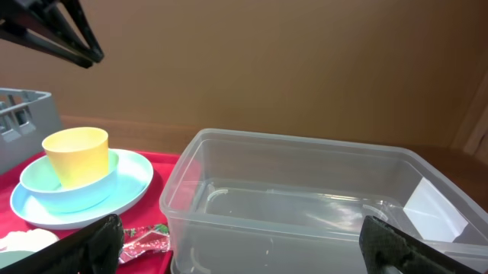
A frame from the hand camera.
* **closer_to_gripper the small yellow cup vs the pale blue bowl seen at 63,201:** pale blue bowl
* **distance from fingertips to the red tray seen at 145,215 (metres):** 0.285
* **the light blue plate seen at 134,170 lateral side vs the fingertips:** left
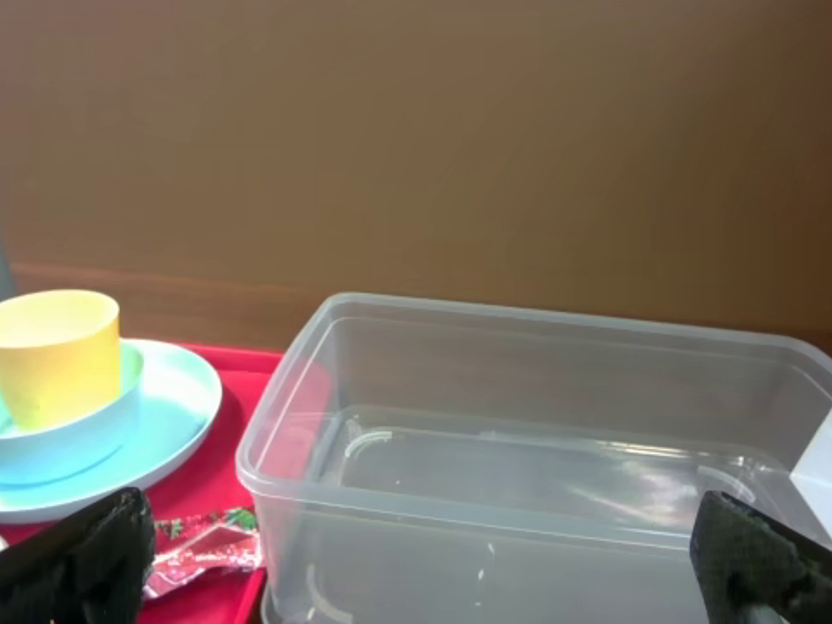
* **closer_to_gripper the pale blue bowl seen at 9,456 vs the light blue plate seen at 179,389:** pale blue bowl
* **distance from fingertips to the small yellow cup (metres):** 0.303
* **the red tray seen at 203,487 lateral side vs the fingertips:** left
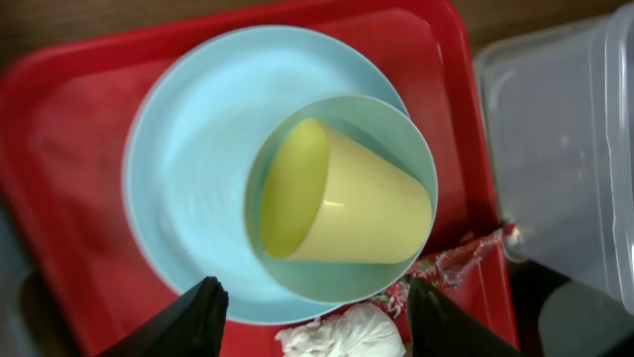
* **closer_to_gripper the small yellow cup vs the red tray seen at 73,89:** small yellow cup
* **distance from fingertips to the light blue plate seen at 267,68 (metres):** 0.152
